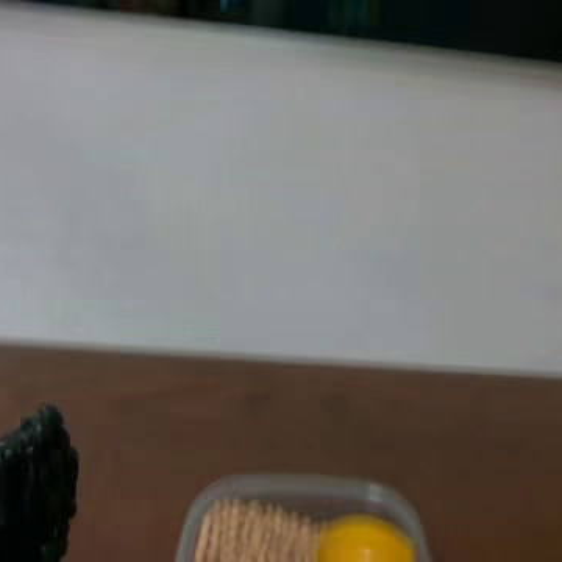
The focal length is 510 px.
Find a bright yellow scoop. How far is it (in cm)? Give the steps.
Location: (362, 539)
Edge pixels: (322, 538), (406, 538)
Size in pixels = 406 - 322 = 84 px
Physical size ~ 5.8 cm
Distance from the camera = focal length * physical size / size in pixels = 510 * 5.8 / 84 = 35.2 cm
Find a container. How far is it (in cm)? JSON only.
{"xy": [317, 497], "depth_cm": 37.2}
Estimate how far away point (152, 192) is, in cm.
56.5
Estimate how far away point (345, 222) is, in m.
0.597
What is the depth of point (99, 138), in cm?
53.9
